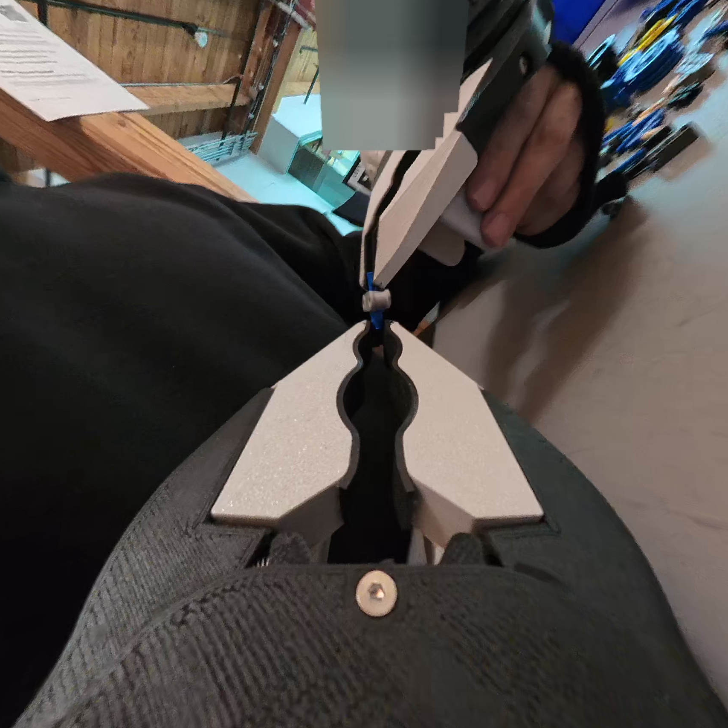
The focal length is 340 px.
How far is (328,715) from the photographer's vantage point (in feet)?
0.13

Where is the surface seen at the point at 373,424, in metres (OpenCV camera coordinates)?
(0.008, 0.040, 0.235)

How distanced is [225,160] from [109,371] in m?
5.38

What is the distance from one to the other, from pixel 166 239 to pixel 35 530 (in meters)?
0.19

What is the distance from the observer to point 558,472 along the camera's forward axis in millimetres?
71

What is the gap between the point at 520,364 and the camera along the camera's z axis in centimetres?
19.7

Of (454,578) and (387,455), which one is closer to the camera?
(454,578)

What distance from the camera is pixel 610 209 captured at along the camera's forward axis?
196 mm

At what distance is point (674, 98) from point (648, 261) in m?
0.14

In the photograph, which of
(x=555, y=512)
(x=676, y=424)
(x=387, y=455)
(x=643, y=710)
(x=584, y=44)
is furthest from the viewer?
(x=584, y=44)

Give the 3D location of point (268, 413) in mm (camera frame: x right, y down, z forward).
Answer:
(-24, 12, 88)

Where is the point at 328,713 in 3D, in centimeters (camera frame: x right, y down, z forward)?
(-0.4, 4.0, 4.1)

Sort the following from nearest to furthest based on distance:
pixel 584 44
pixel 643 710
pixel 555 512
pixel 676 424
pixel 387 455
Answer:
pixel 643 710 → pixel 555 512 → pixel 676 424 → pixel 387 455 → pixel 584 44

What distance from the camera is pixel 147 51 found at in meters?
3.16

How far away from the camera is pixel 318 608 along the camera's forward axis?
0.163 ft

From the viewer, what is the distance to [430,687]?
42 mm

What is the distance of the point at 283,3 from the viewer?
12.513 ft

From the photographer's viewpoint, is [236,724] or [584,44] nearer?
[236,724]

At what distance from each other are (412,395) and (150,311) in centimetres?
19.2

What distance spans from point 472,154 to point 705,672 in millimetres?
164

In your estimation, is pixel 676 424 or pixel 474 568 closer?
pixel 474 568

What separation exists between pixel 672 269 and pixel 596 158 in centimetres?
7.1

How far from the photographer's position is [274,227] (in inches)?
13.67
